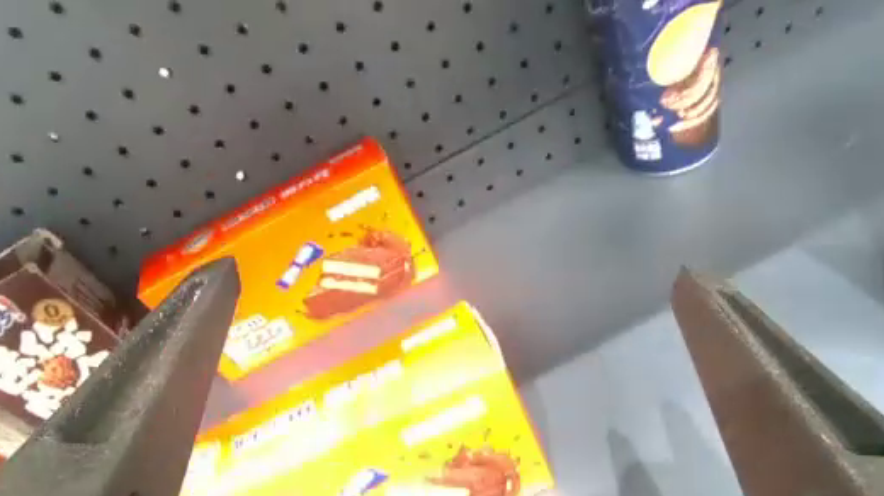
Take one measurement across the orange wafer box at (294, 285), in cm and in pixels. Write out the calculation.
Actual size ≈ 10.5 cm
Edge pixels: (250, 202), (320, 334)
Size in pixels = √((320 - 250)² + (334 - 202)²) = 149 px
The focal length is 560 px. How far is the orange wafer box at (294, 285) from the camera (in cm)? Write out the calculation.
Depth = focal length · actual size / size in pixels = 560 · 10.5 / 149 = 39.5 cm
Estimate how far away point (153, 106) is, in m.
0.317
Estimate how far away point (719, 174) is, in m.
0.377
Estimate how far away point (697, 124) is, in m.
0.359
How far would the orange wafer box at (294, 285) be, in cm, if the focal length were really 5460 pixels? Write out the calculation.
Depth = focal length · actual size / size in pixels = 5460 · 10.5 / 149 = 384.8 cm
